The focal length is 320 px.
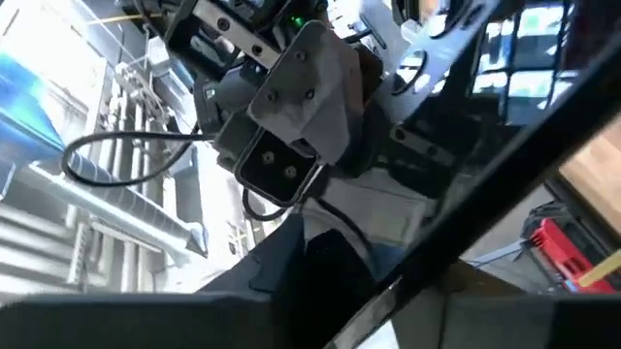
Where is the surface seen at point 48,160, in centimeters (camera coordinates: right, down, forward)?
(-193.2, -12.1, 226.8)

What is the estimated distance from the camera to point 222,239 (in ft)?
13.58

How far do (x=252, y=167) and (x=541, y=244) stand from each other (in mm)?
1694

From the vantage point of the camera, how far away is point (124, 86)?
4.24 metres

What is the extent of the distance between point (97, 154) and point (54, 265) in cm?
138.6

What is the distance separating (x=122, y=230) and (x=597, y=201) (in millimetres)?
3248

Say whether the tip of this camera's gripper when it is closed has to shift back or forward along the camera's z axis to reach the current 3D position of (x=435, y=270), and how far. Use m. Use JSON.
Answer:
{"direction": "back", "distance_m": 0.043}

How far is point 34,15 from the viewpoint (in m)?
2.98

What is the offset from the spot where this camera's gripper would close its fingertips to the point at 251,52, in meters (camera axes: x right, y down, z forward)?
(-0.042, -0.083, 0.052)

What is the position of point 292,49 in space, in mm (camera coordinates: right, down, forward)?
(-9, -58, 142)

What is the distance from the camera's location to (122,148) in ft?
12.02

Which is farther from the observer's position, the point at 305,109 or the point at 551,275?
the point at 551,275

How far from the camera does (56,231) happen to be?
233.2 centimetres

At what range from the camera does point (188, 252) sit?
3525 mm

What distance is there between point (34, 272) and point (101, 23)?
11.684 feet

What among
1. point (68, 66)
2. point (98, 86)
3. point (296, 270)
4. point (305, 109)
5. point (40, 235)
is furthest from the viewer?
point (98, 86)

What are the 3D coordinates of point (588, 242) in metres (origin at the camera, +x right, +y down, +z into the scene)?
(1.163, 0.278, 1.312)

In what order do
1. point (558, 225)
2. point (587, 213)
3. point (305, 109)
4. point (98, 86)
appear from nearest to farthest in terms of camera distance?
1. point (305, 109)
2. point (587, 213)
3. point (558, 225)
4. point (98, 86)

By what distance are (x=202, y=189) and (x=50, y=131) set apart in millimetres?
1845

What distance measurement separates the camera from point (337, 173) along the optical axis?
12.9cm

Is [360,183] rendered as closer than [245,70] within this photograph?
Yes

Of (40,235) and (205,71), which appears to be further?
(40,235)

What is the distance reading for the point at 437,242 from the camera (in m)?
0.07

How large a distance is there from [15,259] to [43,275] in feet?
0.66

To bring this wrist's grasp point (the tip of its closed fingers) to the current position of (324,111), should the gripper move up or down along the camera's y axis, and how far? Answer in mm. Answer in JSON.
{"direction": "up", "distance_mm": 46}

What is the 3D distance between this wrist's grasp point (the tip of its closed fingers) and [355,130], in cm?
4.2

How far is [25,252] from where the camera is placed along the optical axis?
2.08 metres
